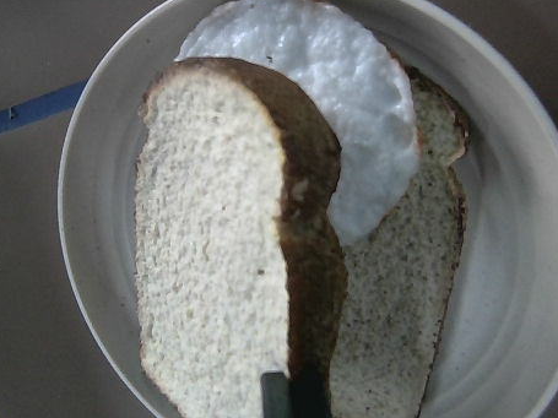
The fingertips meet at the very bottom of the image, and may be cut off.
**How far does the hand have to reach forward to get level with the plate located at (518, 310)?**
0.032 m

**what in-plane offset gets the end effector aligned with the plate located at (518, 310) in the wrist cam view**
right: 0.078 m and up: 0.018 m

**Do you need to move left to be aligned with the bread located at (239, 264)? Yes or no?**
yes

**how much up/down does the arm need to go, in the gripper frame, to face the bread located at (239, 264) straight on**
up: 0.041 m

